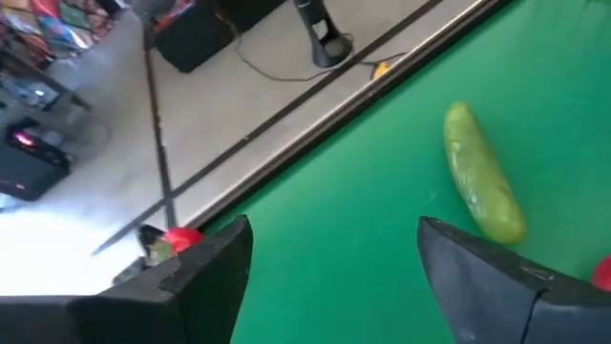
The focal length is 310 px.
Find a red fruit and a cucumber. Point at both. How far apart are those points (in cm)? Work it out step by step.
Red fruit: pixel (181, 237), depth ≈ 40.0 cm
Cucumber: pixel (480, 180), depth ≈ 29.1 cm
Offset in the image plane ≈ 33.6 cm
Depth offset = 40.0 - 29.1 = 10.9 cm
Total distance = sqrt(offset in the image plane^2 + depth offset^2) = sqrt(33.6^2 + 10.9^2) = 35.3 cm
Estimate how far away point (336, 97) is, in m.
1.76
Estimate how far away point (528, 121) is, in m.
0.33
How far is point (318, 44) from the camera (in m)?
1.84
